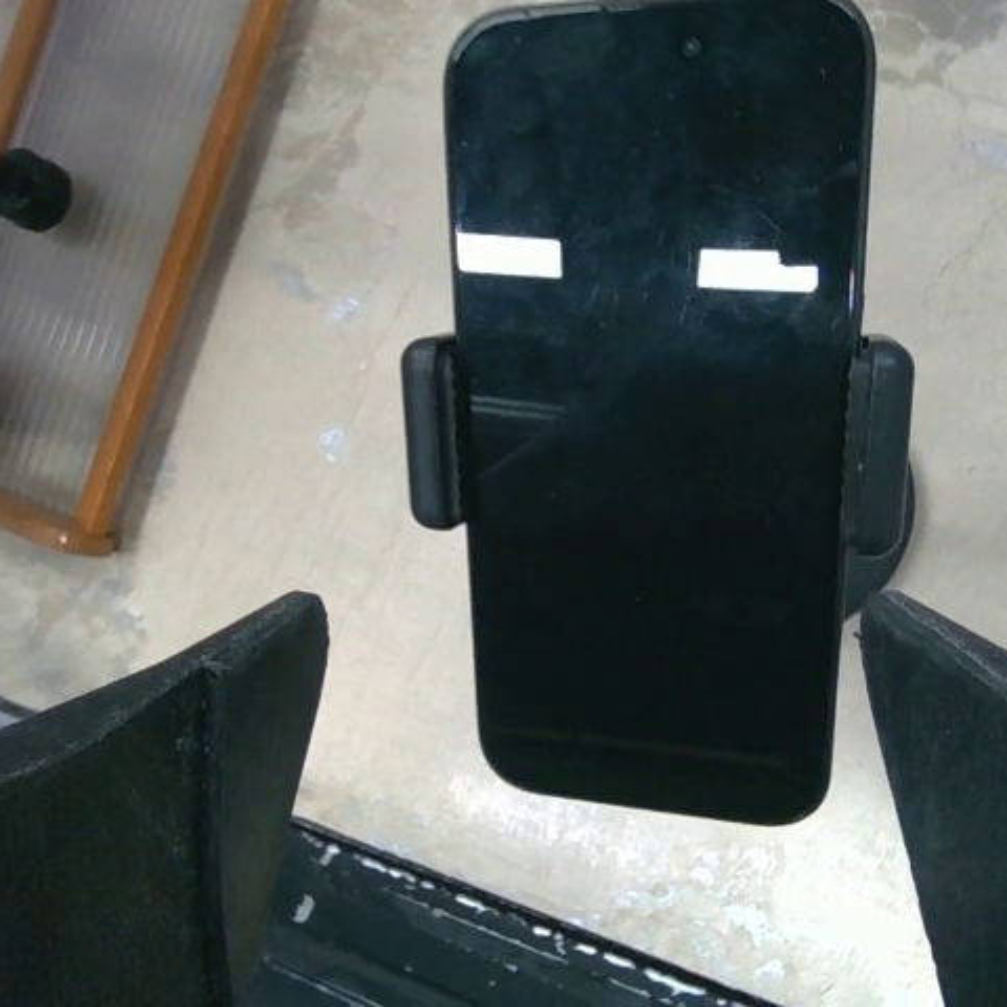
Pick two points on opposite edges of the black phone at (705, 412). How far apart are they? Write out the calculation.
Actual size ≈ 6.7 cm
Edges: (460, 412), (844, 412)
Apparent size = 844 - 460 = 384 px
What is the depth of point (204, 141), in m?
0.474
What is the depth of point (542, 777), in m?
0.184
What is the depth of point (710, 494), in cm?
15.8
